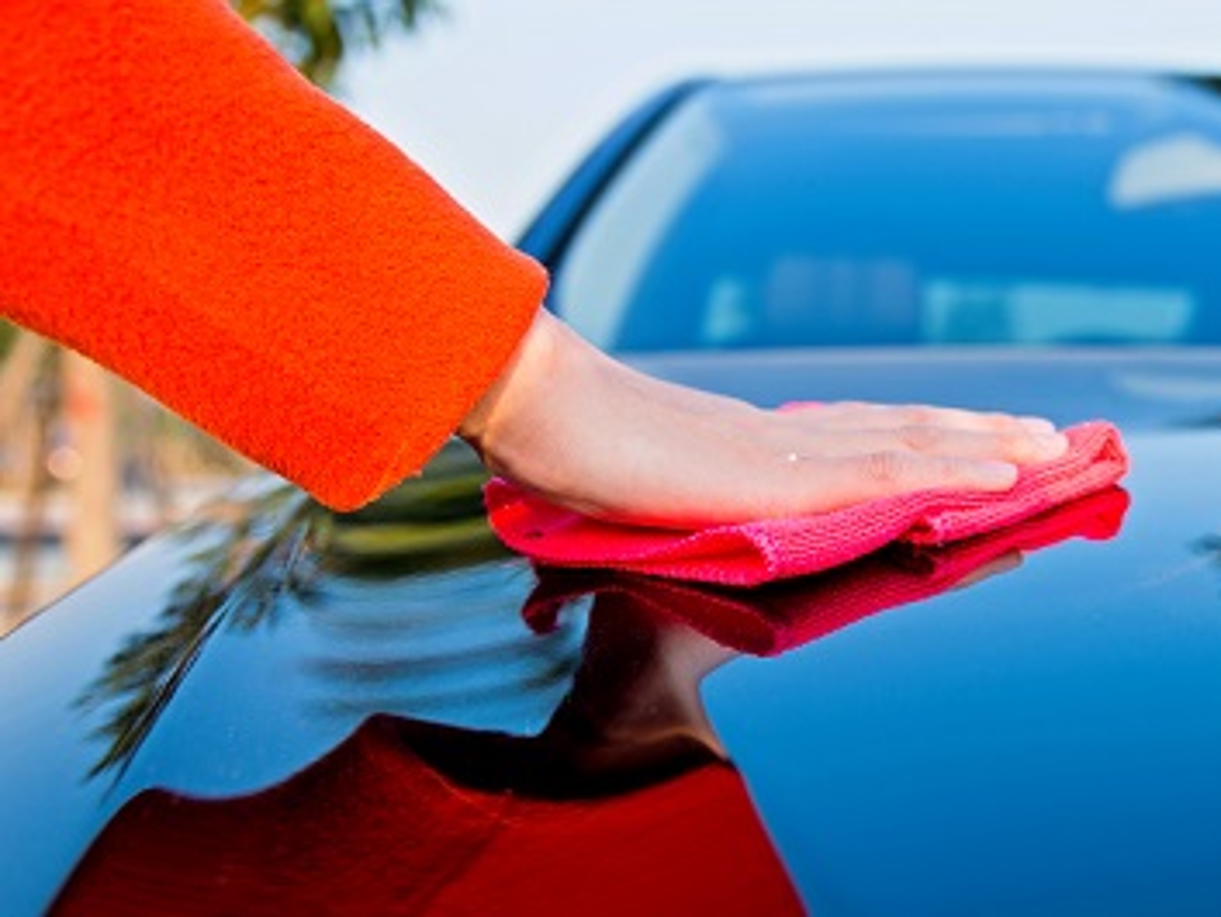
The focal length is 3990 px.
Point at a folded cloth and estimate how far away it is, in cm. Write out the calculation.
Location: (804, 534)
Edges: (513, 548), (1122, 472)
Apparent span = sqrt((1122 - 513)^2 + (548 - 472)^2) = 614 px
Real span ≈ 18.5 cm
Depth = focal length * real span / apparent span = 3990 * 18.5 / 614 = 120.2 cm
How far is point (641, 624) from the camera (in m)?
1.141
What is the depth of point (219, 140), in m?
1.098
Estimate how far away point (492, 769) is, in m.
1.037
